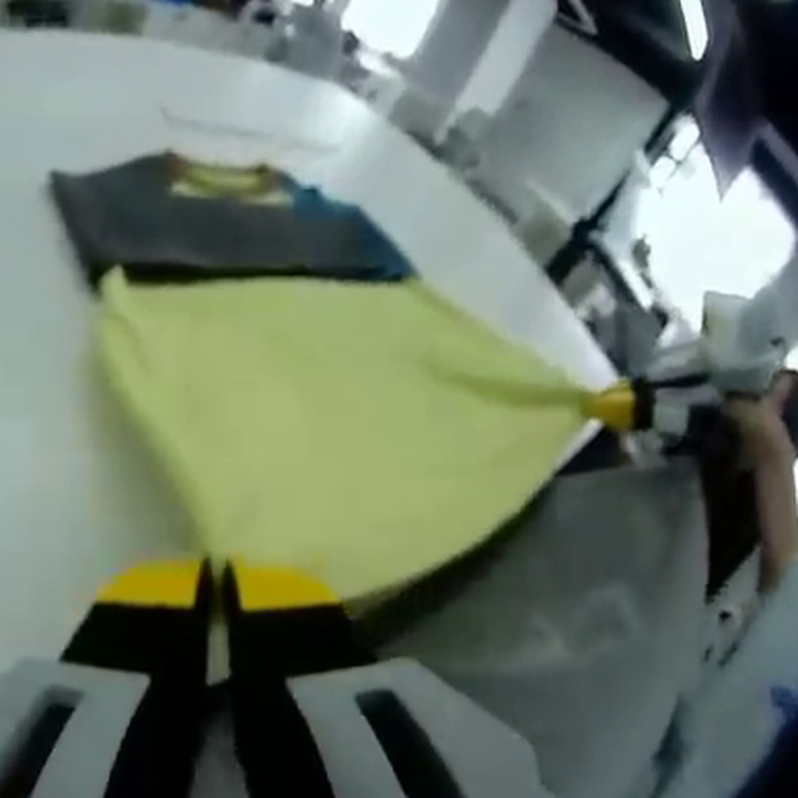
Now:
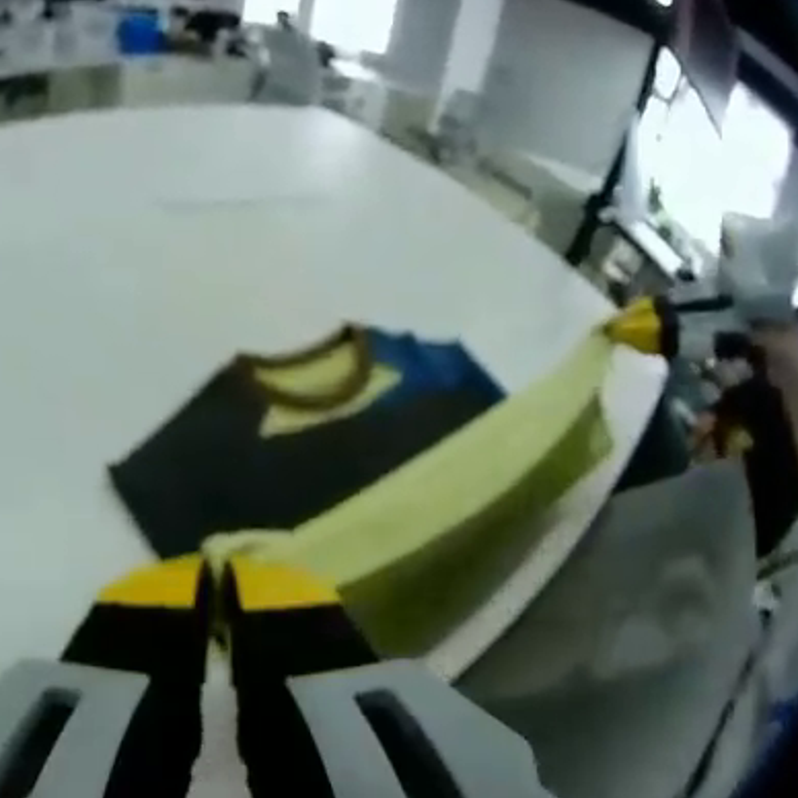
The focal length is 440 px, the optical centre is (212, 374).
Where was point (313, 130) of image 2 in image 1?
[321, 97]
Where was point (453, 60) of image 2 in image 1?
[476, 79]
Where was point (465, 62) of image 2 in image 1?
[487, 84]
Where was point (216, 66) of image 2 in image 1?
[241, 29]
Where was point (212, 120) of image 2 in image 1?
[225, 65]
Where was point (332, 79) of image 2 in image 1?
[351, 67]
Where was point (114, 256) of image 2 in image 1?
[104, 145]
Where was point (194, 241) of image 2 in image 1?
[183, 150]
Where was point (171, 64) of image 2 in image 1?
[197, 17]
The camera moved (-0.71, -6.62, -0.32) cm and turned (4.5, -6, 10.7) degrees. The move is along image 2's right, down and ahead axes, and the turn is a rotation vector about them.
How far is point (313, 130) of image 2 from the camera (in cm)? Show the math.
Same point in image 1: (321, 97)
Lens distortion: too large to triangulate
Estimated depth ~ 94.2 cm
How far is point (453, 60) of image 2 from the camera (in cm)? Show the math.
Same point in image 1: (476, 79)
Lens distortion: too large to triangulate
Estimated depth ~ 284.6 cm
